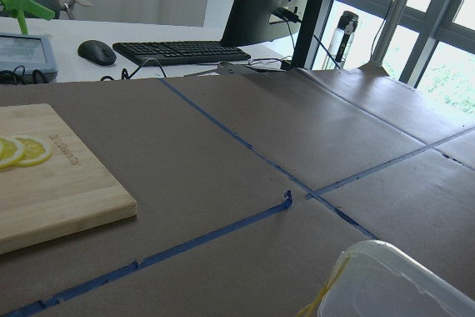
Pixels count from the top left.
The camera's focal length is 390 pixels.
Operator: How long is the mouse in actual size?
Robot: 9.6 centimeters.
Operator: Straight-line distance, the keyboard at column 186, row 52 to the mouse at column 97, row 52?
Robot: 28.7 centimeters.
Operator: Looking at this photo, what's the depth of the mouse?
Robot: 96.1 centimeters.
